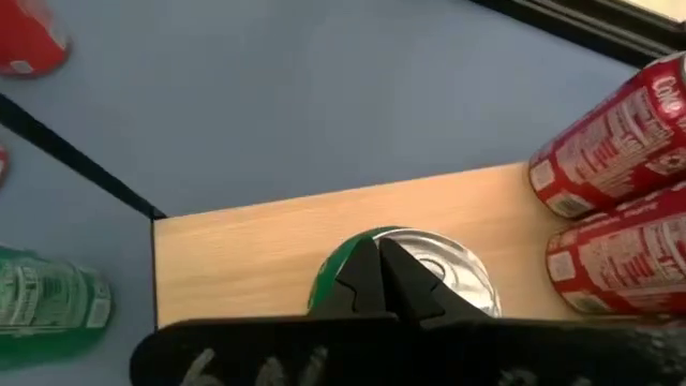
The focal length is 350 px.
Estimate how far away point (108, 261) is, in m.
0.25
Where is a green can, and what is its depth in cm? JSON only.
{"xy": [56, 294], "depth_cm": 18.2}
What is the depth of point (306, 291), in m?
0.22
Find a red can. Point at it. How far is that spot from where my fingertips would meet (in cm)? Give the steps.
Where the fingertips would meet: at (381, 253), depth ≈ 10.9 cm
Red can: at (613, 159), depth ≈ 20.0 cm
Forward = object depth − fingertip depth = 20.0 − 10.9 = 9.1 cm
Right of the fingertips ≈ 14.5 cm
Down from the fingertips ≈ -3.9 cm
Distance = √(forward² + right² + down²) = √(9.1² + 14.5² + (-3.9)²) = 17.6 cm
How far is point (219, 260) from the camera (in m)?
0.22
